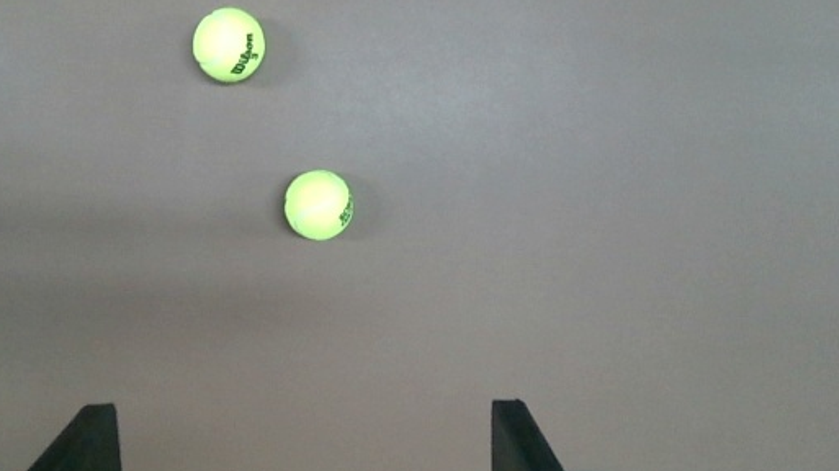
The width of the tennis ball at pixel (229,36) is 2.6 inches.
